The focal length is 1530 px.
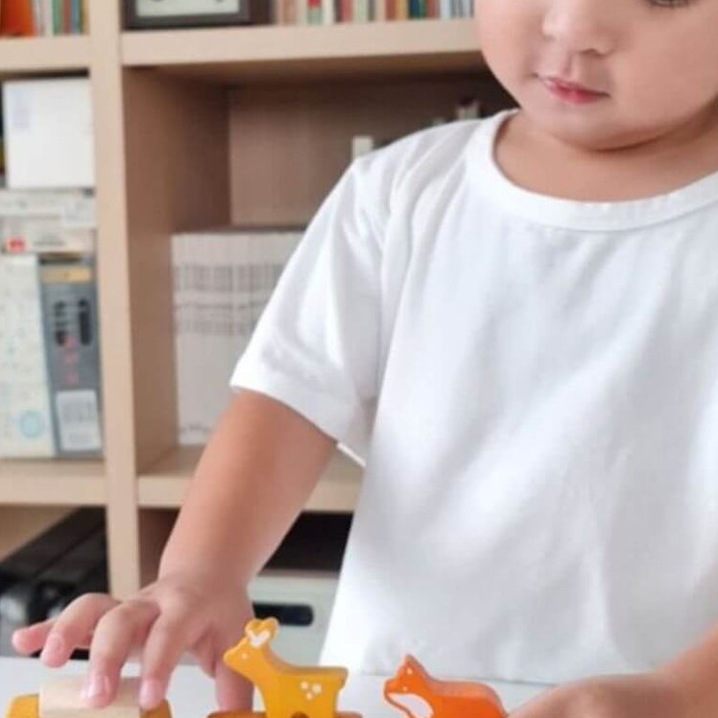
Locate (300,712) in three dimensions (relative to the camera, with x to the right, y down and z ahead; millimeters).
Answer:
(-21, 128, 551)

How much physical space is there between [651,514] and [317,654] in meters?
0.53

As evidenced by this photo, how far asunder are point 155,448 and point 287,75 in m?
0.36

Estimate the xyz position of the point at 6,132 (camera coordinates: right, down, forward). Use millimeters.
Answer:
(-294, -189, 1260)

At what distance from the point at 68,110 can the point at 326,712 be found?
792 millimetres

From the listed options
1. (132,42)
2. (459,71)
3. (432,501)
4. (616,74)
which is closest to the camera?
(616,74)

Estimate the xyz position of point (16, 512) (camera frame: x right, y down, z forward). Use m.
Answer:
(-0.37, 0.17, 1.63)

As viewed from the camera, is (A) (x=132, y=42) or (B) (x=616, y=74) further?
(A) (x=132, y=42)

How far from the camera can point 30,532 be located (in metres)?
1.63

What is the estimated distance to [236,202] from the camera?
1548mm

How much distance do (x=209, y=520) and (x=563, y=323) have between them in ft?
0.69

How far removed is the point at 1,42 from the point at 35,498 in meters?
0.37

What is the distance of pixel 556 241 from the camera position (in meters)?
0.81

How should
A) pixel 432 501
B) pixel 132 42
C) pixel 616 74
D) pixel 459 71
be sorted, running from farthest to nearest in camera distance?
pixel 459 71 > pixel 132 42 > pixel 432 501 > pixel 616 74

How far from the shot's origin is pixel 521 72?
2.36 feet

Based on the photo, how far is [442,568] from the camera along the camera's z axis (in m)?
0.82

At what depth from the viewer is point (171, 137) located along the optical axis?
52.6 inches

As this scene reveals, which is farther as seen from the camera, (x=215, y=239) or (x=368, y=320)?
(x=215, y=239)

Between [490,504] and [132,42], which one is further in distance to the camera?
[132,42]

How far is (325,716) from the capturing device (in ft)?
1.81

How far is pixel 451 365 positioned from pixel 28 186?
567mm

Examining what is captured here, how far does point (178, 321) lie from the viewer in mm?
1338

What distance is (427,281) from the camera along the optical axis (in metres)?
0.84
